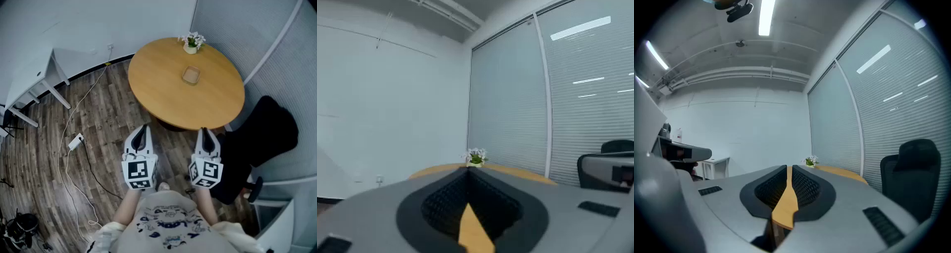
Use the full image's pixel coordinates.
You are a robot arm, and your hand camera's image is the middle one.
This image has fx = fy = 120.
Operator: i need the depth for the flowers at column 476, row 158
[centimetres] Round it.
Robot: 97
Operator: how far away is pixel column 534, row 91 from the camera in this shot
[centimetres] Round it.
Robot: 109
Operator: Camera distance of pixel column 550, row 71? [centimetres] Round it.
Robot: 97
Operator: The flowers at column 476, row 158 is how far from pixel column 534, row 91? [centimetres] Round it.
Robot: 81
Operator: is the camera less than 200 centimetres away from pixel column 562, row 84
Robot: Yes
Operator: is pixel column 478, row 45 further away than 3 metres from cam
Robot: No
